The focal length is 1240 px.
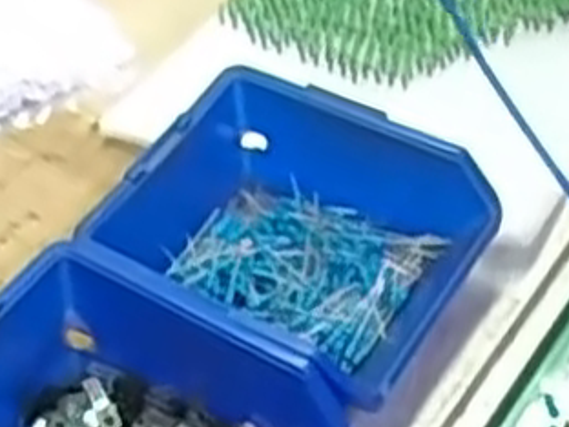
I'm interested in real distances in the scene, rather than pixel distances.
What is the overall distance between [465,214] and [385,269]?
3.9cm

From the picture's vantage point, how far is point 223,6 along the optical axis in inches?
25.99

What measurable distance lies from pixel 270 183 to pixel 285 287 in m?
0.056

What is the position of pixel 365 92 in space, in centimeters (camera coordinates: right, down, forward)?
(4.1, -6.1, 62.3)

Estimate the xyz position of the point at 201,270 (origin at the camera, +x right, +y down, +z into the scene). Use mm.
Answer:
(-35, 24, 518)

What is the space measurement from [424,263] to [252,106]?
0.099 metres

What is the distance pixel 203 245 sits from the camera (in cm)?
52.9

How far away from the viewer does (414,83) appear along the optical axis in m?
0.621

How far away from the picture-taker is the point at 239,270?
52.0cm

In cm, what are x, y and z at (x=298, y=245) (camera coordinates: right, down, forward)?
(0.6, 1.3, 52.6)

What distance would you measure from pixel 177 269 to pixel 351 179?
0.083 metres

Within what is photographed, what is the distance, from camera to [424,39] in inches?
25.17

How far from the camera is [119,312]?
1.549ft

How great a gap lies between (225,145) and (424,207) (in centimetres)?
9.5

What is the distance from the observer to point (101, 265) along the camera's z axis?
46.0 cm

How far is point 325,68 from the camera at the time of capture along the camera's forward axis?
0.626 m

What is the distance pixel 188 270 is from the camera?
0.517 m

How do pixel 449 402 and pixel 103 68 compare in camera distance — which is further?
pixel 103 68

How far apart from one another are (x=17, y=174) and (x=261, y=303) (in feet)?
0.490
